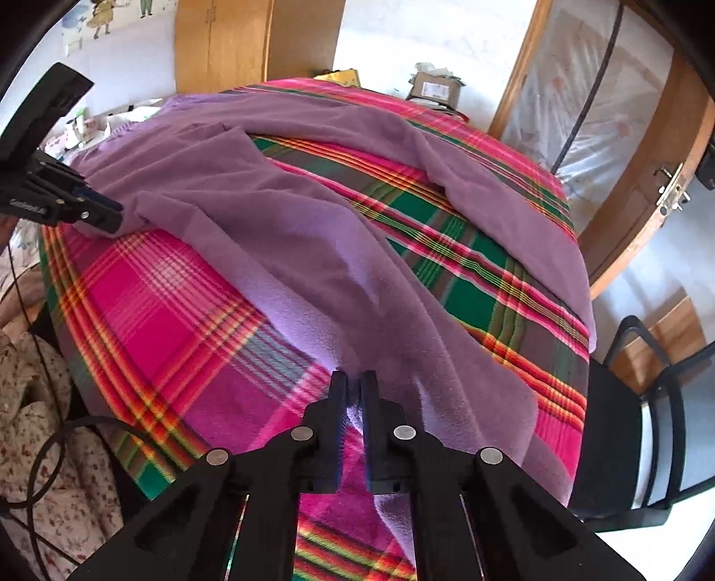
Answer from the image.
Pixel <401, 338> appears at a camera distance of 5.2 in.
Relative to the camera, pixel <528, 388> sits at a depth of 5.2 in.
The distance from the camera to pixel <414, 134> comes out to 10.4 in.
The camera sees pixel <541, 154> at a depth of 46.8 in.
Pixel <119, 299> sits 5.2 in from the camera.
